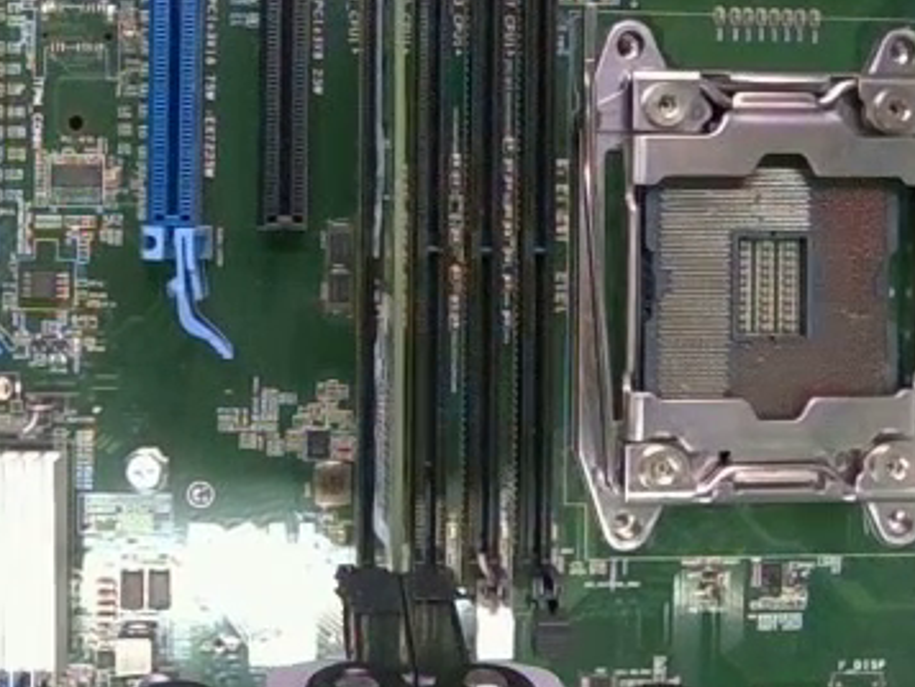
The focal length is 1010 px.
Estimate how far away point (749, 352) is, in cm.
19.7
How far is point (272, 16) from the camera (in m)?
0.193
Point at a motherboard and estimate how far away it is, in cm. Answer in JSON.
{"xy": [208, 106], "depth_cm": 19.4}
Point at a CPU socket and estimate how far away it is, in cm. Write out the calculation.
Pixel: (777, 349)
Edges: (774, 72), (782, 500)
Apparent size = sqrt((782 - 774)^2 + (500 - 72)^2) = 428 px
True size: about 8.4 cm
Distance = focal length * true size / apparent size = 1010 * 8.4 / 428 = 19.8 cm
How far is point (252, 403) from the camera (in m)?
0.194
